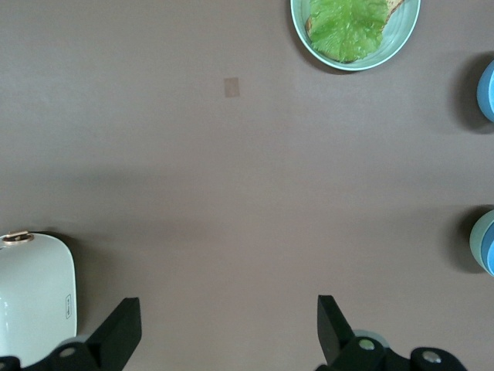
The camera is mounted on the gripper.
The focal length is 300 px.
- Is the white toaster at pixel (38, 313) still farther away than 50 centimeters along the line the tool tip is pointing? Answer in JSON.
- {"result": false}
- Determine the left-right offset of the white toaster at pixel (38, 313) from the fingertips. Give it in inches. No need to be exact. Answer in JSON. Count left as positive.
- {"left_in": 11}
